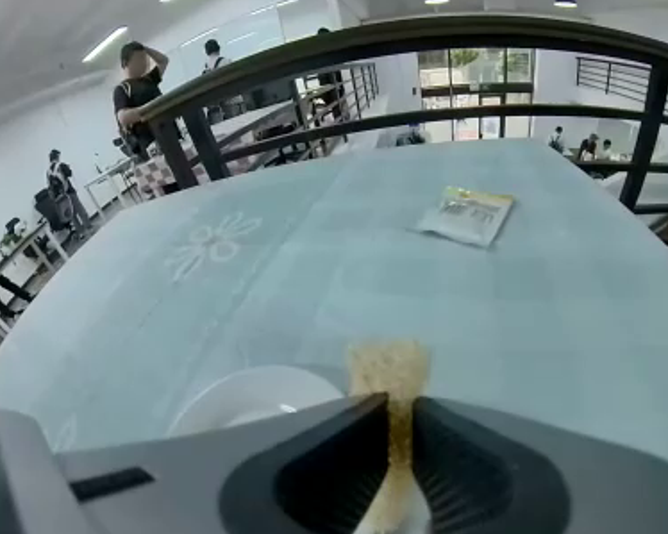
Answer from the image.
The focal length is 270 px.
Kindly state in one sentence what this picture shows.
The picture shows a gripper's view of a pale blue-green tabletop as it holds a yellowish piece, with a dark railing and a bright, occupied room in the background.
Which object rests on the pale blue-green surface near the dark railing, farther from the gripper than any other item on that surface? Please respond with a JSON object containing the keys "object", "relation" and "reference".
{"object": "small white and yellow packet", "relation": "on", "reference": "pale blue-green tabletop"}
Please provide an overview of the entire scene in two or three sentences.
In the foreground, a gripper holds a yellowish, porous-looking piece above a table with a pale blue-green covering, on which a white plate and a small packet rest. A dark railing stands beyond the table. Behind it is a bright indoor space with white walls, ceiling lights, other tables and several people.
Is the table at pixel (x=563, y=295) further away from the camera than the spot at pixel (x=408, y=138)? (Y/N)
N
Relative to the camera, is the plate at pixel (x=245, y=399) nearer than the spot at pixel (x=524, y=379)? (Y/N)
N
